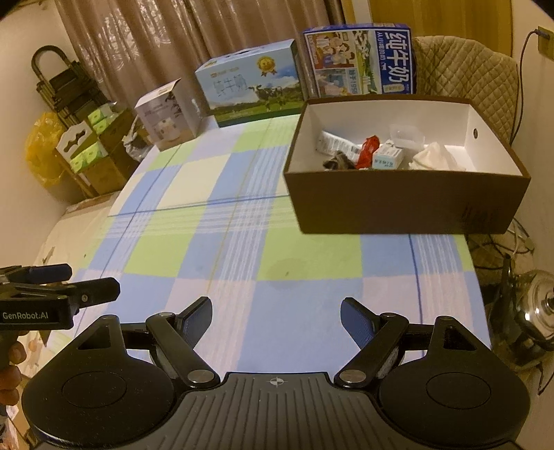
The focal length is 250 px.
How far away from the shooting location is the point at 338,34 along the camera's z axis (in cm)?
48.5

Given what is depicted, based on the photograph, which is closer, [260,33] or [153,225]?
[153,225]

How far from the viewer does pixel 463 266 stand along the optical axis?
28.7 centimetres

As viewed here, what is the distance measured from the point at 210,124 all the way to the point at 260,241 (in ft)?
1.815

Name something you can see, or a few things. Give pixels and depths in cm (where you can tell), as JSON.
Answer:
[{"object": "small white carton", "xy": [388, 158], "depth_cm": 36.4}, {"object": "pale cloth", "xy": [435, 158], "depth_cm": 36.5}, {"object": "white tube", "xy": [334, 144]}, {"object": "red packet", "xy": [367, 151], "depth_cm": 40.0}, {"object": "brown box", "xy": [398, 204], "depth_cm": 30.3}]

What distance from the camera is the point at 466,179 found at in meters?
0.241

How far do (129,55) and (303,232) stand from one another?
1.867 m

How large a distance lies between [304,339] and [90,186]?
1600 mm

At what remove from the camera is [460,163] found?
0.400m

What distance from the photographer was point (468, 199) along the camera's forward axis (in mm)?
262

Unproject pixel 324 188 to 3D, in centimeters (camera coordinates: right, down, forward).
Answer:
(6.0, -6.4, 31.3)

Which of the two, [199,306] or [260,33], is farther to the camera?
[260,33]

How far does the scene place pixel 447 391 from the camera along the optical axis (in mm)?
44

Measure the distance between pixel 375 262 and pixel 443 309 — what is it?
114 mm

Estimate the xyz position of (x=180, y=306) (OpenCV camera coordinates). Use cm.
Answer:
(-14.7, 10.1, 37.1)

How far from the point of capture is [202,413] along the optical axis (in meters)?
0.044

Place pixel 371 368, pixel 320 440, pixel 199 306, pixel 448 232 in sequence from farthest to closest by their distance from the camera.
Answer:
pixel 448 232 > pixel 199 306 > pixel 371 368 > pixel 320 440

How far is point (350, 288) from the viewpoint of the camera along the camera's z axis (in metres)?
0.321
